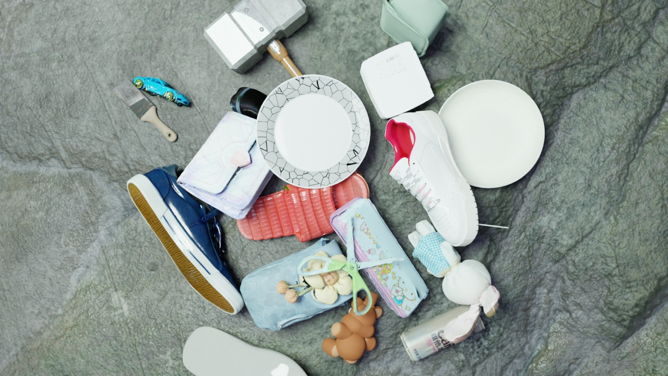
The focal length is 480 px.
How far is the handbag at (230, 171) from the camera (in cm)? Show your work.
Edge pixels: (255, 119), (199, 198)
Real span across the line of sight ≈ 16.5 cm
Span in pixels = √((255 - 199)² + (198 - 119)²) = 97 px
Depth = focal length × real span / span in pixels = 480 × 16.5 / 97 = 81.6 cm
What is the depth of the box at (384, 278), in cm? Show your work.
Edge pixels: (344, 205), (416, 307)
Real span across the line of sight ≈ 21.0 cm
Span in pixels = √((416 - 344)² + (307 - 205)²) = 125 px
Depth = focal length × real span / span in pixels = 480 × 21.0 / 125 = 80.6 cm
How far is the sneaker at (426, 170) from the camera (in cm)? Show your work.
Edge pixels: (403, 113), (462, 246)
Real span across the line of sight ≈ 23.3 cm
Span in pixels = √((462 - 403)² + (246 - 113)²) = 145 px
Depth = focal length × real span / span in pixels = 480 × 23.3 / 145 = 77.1 cm
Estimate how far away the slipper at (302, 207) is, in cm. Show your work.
Edge pixels: (236, 220), (369, 197)
Real span across the line of sight ≈ 23.2 cm
Span in pixels = √((369 - 236)² + (220 - 197)²) = 135 px
Depth = focal length × real span / span in pixels = 480 × 23.2 / 135 = 82.5 cm
